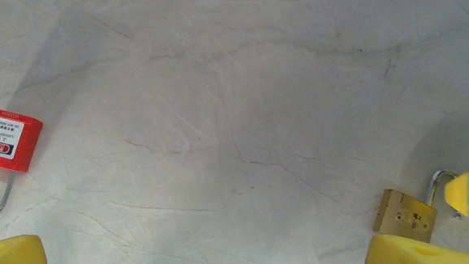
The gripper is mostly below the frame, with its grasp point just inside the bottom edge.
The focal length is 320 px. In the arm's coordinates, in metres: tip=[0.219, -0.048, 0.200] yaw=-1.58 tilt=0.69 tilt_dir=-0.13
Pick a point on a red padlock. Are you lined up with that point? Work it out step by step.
Red padlock: at (6, 140)
Where the gripper would land if it went straight down: (182, 221)
Error right in the image ≈ -0.143 m
Error up in the image ≈ 0.065 m
Image right, in the arm's axes = (cos(yaw), sin(yaw)) = (cos(-1.58), sin(-1.58)) = (-0.009, -1.000)
Image up, in the arm's axes = (-sin(yaw), cos(yaw)) = (1.000, -0.009)
Move = error right × image right + error up × image up = -0.143 × (-0.009, -1.000) + 0.065 × (1.000, -0.009) = (0.066, 0.142) m
Target = tip + move = (0.219, -0.048) + (0.066, 0.142) = (0.285, 0.094) m
Length of the move = √(0.066² + 0.142²) = 0.157 m
Lined up (within 0.02 m)? 0.157 ≥ 0.02, so no
